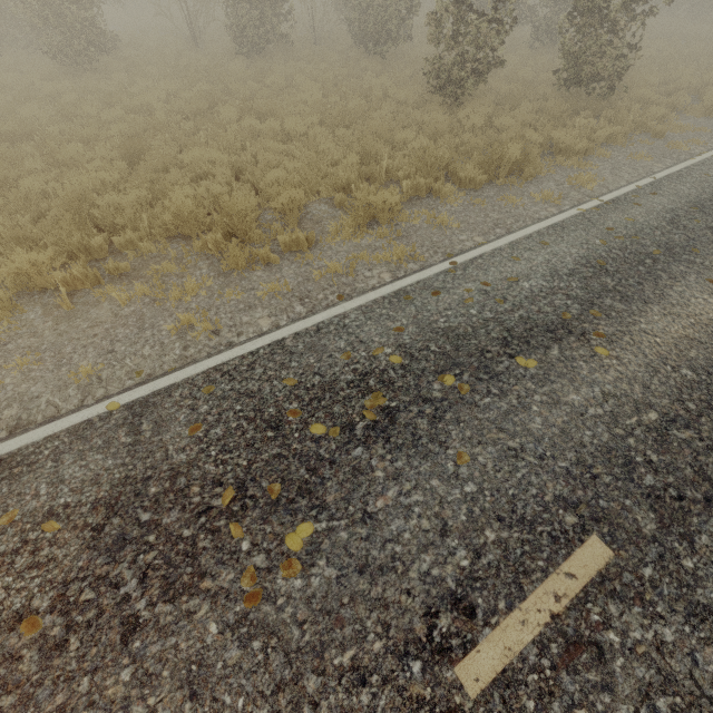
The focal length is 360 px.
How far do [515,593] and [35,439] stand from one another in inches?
178

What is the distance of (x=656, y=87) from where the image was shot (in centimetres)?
1292

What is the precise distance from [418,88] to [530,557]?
46.2ft

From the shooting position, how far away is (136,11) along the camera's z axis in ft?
87.4

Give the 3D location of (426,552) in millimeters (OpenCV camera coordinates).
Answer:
(538, 1511, 2756)

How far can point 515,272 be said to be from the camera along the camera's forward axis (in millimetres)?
5289

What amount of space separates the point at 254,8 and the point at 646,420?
2055 cm

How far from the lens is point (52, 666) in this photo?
7.63ft

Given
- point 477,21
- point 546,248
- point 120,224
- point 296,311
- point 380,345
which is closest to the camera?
point 380,345

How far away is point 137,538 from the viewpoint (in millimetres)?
2854

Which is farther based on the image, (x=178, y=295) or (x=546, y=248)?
(x=546, y=248)

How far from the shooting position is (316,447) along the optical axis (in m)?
3.38

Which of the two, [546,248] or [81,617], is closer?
[81,617]

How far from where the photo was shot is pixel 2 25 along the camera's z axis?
16.1 metres

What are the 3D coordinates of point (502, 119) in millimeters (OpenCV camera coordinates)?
(3942, -6371, 9594)

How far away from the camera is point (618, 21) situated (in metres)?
9.74

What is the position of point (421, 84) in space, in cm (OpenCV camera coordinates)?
(236, -987, 1292)

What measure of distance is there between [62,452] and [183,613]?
2031mm

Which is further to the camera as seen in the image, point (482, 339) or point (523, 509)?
point (482, 339)

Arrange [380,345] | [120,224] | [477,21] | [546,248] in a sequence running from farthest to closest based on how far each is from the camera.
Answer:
[477,21] → [120,224] → [546,248] → [380,345]

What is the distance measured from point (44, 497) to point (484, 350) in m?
4.55

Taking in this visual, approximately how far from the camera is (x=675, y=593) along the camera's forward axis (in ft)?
8.45

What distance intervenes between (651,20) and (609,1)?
25.2 metres
